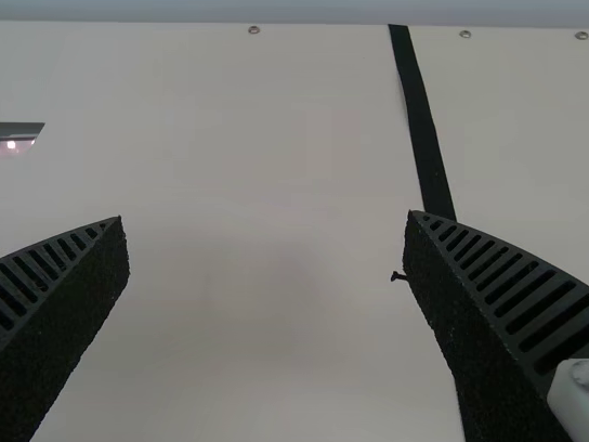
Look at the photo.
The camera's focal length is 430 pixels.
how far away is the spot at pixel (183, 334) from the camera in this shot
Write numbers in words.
Eleven inches.

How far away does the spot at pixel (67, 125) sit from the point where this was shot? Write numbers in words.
Sixteen inches.

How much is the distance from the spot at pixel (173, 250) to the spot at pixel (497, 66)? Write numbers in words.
Sixteen inches.

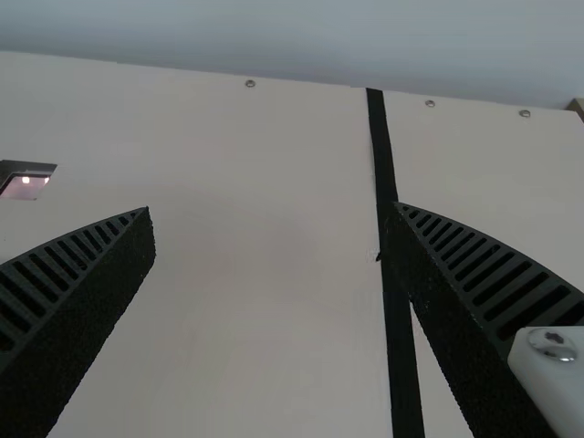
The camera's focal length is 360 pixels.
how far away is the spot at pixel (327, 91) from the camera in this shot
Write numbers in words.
Twenty inches.

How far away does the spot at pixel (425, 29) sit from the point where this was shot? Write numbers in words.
Nineteen inches.

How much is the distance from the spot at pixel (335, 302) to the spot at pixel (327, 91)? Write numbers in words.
Twelve inches.

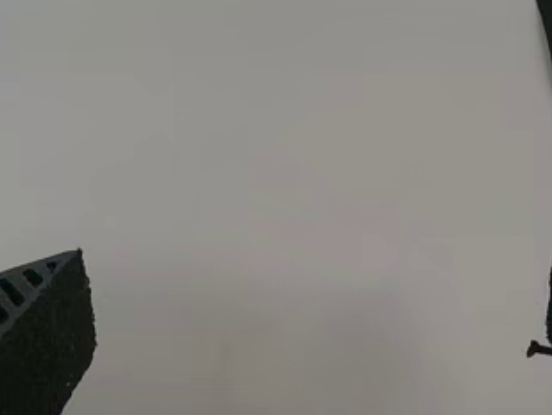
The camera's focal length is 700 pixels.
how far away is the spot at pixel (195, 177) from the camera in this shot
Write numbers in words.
Fifteen inches.

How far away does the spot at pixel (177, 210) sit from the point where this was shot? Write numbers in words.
Fifteen inches.

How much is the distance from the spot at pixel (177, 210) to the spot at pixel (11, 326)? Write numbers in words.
Eleven inches.

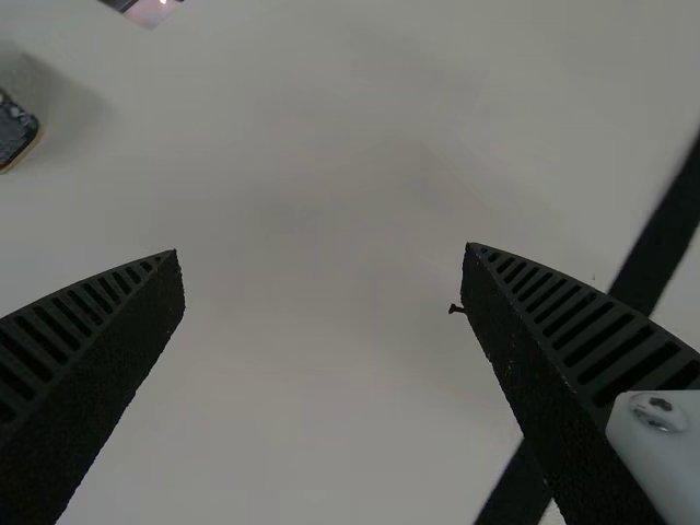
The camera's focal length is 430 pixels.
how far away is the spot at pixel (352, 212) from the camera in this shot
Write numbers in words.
Ten inches.

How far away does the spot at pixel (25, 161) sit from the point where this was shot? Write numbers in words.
Eleven inches.

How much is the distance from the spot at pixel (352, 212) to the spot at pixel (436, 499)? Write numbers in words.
Six inches.

